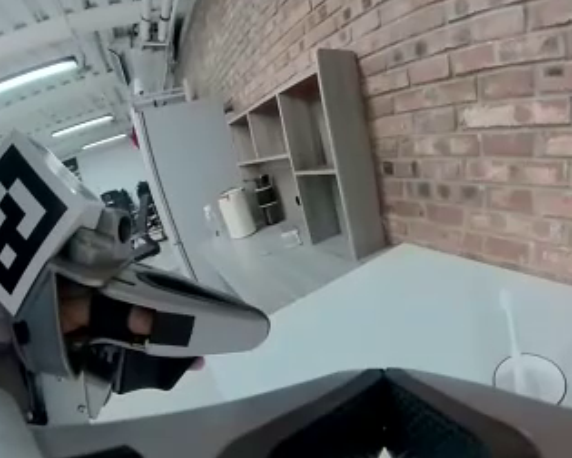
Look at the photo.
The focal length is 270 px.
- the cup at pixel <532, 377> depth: 0.18 m
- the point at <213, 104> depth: 1.73 m
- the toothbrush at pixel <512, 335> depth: 0.32 m
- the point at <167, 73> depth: 3.65 m
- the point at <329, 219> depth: 1.02 m
